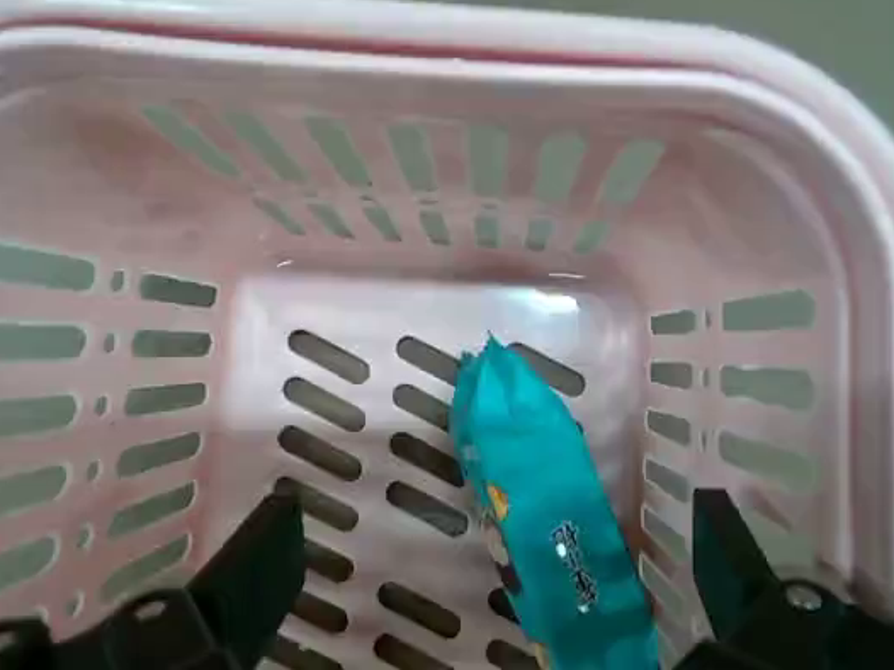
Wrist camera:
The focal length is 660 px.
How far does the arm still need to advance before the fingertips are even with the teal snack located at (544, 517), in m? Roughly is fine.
0.05
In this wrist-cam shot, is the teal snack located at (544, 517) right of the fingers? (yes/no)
yes
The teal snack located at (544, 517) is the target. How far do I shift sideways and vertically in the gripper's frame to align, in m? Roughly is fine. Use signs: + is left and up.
(-0.01, -0.03)
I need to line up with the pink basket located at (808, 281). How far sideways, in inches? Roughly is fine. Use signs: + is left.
-2
